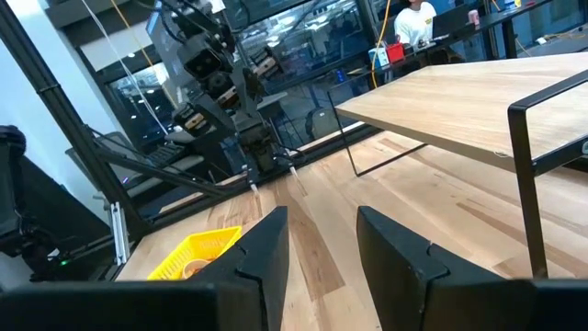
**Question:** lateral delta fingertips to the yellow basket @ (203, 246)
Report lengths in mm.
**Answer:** left: 169 millimetres

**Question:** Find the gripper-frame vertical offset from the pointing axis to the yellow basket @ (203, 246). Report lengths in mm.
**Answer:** down: 234 millimetres

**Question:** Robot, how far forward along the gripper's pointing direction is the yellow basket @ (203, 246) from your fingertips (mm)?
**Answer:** 311 millimetres

